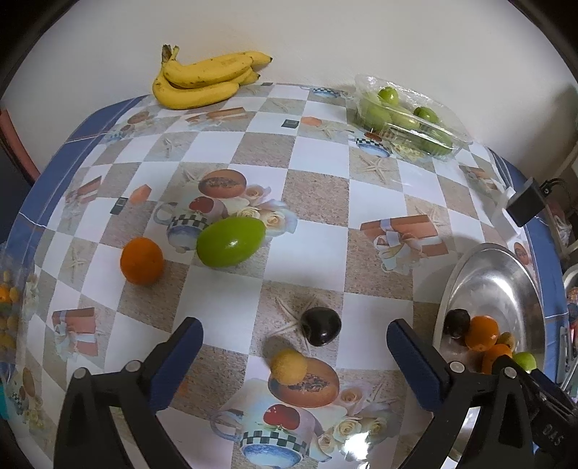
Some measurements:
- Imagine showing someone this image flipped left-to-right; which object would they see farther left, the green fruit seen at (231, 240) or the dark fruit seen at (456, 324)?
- the dark fruit
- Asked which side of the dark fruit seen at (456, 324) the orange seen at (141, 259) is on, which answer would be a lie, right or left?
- right
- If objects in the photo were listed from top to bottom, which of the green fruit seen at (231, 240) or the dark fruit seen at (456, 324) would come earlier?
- the green fruit
